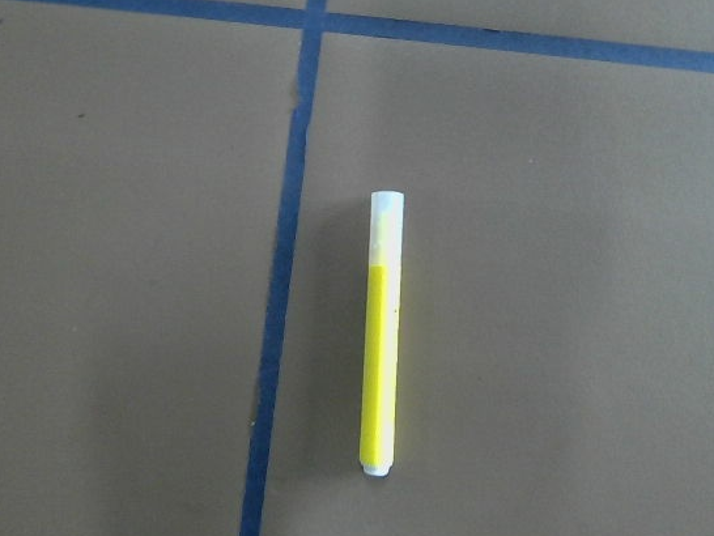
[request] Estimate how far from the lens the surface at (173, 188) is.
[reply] About 0.301 m.
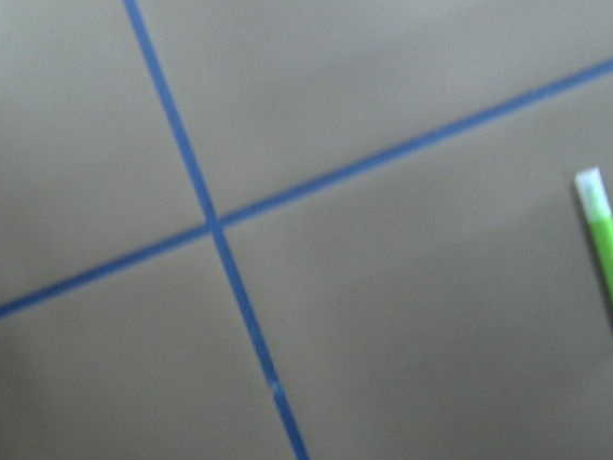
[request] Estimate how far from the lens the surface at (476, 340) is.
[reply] About 0.388 m.
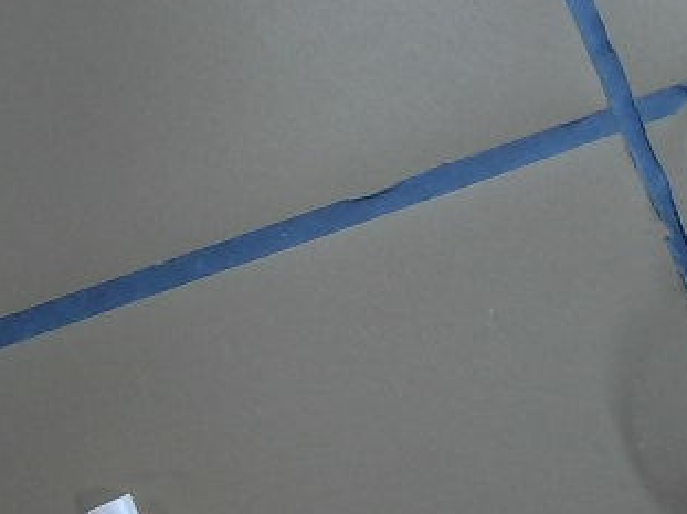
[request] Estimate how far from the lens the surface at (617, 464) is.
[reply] About 0.365 m.
